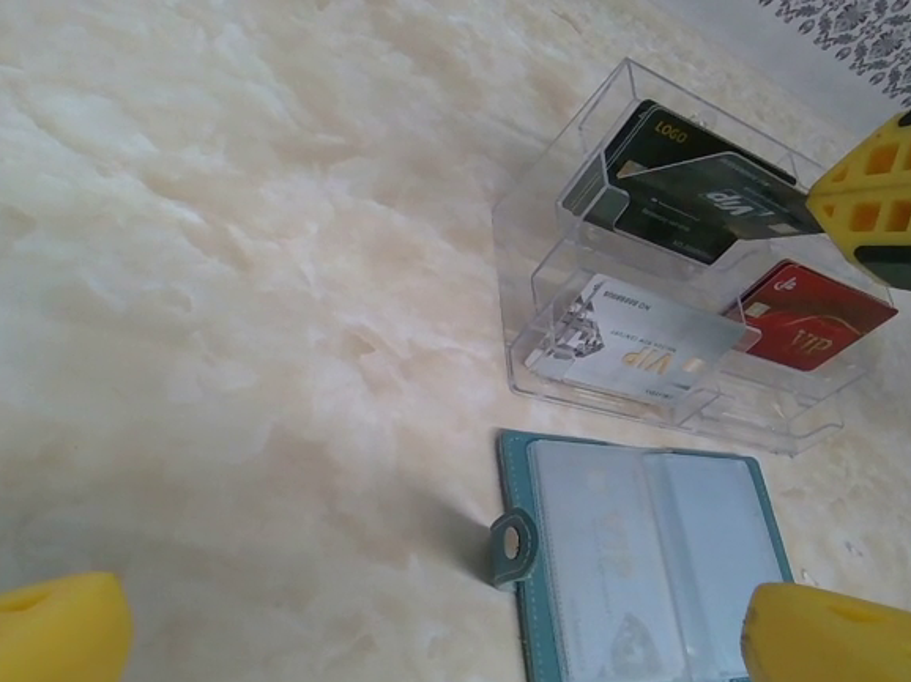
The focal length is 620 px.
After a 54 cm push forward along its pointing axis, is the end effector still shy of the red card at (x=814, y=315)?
no

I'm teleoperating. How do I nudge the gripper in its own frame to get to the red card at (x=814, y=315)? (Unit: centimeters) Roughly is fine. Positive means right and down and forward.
[19, 3, 22]

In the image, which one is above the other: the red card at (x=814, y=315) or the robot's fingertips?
the red card at (x=814, y=315)

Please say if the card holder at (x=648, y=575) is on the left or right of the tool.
right

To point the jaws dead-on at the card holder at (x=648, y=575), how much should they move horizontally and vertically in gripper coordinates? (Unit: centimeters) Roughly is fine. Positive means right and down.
[8, 11]

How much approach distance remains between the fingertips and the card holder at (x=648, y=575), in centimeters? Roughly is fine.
12

